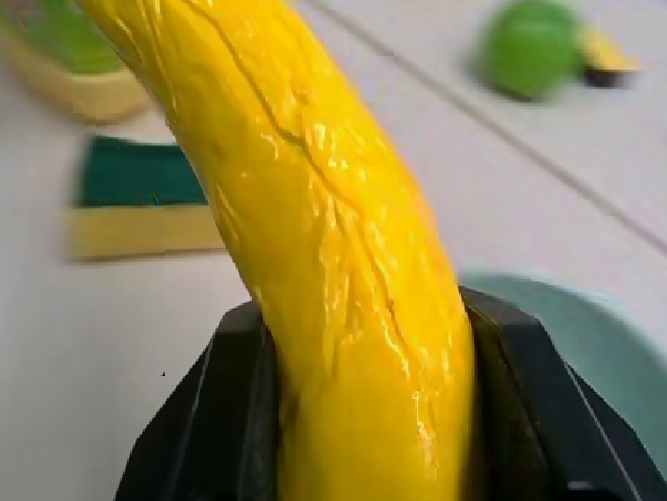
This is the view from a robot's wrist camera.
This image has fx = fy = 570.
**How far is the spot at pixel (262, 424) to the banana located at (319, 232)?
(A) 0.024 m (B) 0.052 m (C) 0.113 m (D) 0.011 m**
(A)

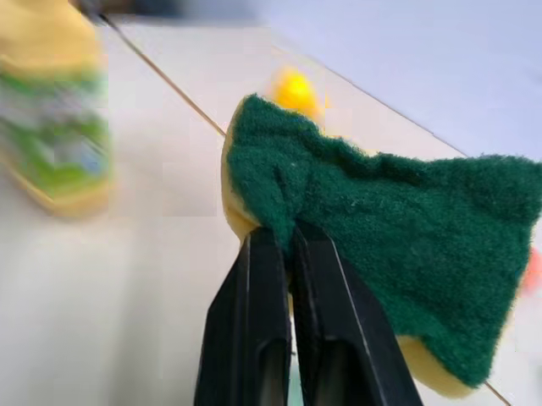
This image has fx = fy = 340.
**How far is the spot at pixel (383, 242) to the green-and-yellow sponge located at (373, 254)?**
0.005 m.

